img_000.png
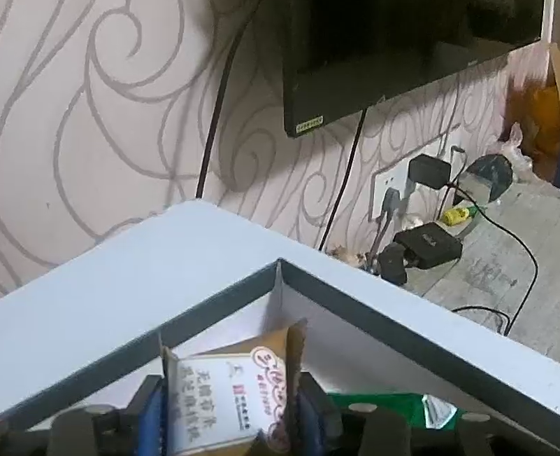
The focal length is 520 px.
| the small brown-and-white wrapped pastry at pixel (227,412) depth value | 12.9 cm |
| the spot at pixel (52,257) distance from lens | 45.8 cm |
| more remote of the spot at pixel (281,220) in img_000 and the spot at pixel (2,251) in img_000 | the spot at pixel (281,220) in img_000 |
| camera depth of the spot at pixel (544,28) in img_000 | 135.9 cm |
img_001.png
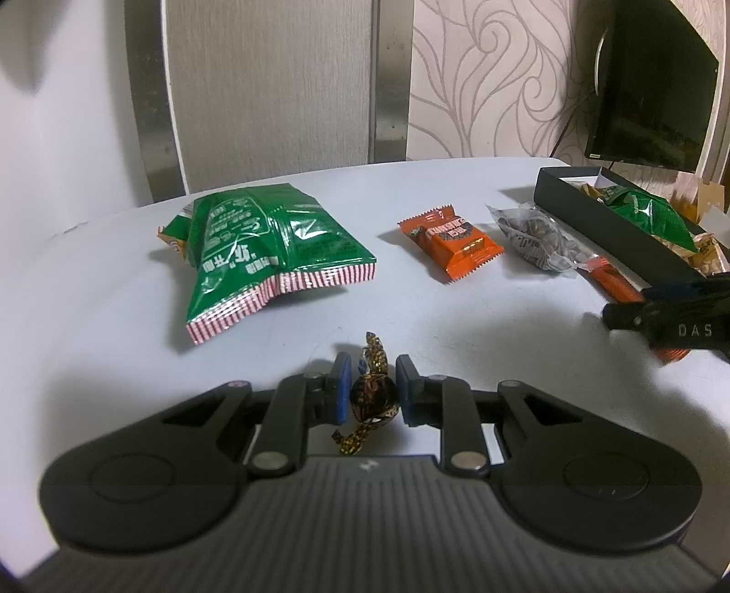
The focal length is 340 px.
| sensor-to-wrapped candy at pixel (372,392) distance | 13.4 cm |
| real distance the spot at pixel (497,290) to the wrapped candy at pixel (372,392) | 13.7 cm |
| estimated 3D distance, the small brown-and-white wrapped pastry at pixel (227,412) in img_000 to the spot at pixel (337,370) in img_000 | 12.7 cm |
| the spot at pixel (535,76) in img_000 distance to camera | 141.1 cm |
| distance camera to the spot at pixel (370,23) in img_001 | 36.5 cm |
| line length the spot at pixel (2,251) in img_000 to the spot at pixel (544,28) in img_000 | 154.9 cm |
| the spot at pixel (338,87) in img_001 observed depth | 41.5 cm |
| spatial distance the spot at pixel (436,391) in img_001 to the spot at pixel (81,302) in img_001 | 27.7 cm |
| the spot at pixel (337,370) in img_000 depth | 24.7 cm |
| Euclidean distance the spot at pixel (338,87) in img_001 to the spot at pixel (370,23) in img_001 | 10.6 cm |
